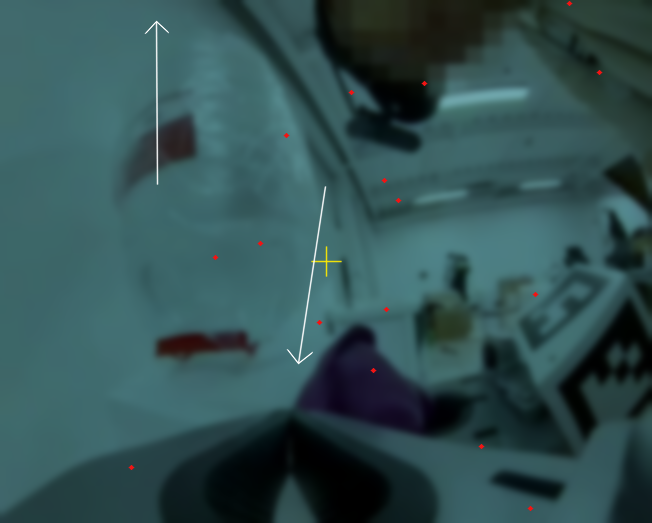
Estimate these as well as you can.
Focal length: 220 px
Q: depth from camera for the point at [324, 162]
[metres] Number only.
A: 3.04
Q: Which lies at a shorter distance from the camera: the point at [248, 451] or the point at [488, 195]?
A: point at [248, 451]
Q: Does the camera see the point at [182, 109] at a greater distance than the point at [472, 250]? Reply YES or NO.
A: NO.
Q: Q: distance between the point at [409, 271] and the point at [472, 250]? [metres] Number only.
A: 1.71
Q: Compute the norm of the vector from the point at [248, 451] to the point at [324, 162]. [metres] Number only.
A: 3.31
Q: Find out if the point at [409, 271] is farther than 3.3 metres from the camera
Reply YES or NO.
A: YES.
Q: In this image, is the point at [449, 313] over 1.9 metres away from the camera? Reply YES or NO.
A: YES.
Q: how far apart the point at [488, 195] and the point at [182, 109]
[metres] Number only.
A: 6.61
